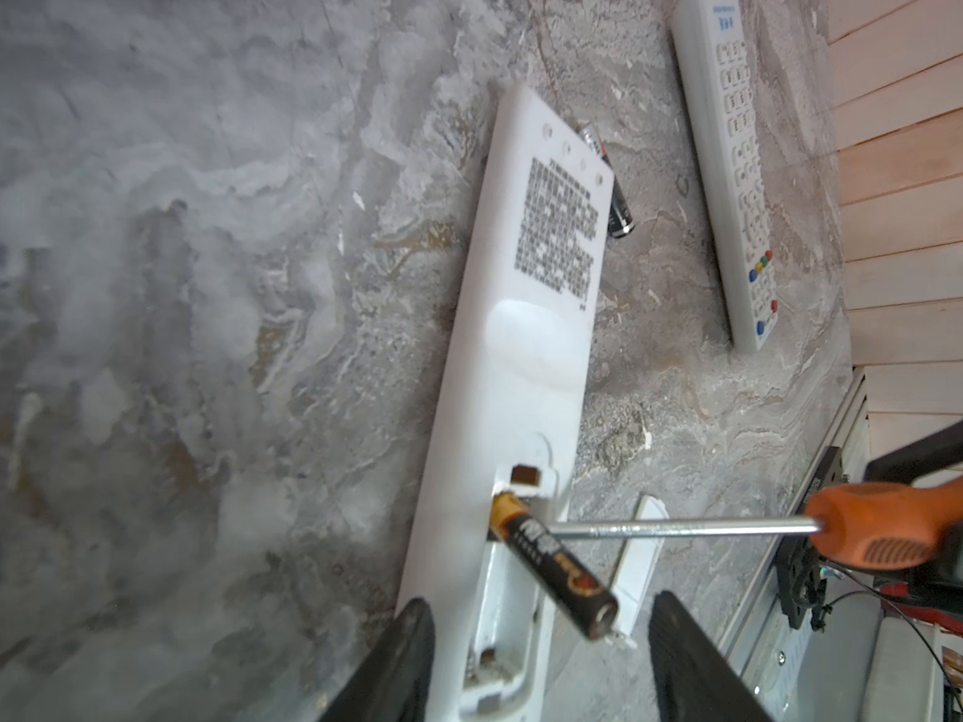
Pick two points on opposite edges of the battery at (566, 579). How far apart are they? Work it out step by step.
Real span: about 4.2 cm
Endpoints: (494, 498), (610, 628)
Span in pixels = sqrt((610 - 494)^2 + (628 - 498)^2) = 174 px
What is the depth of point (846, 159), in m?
0.544
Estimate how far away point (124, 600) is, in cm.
7.7
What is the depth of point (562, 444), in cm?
12.9
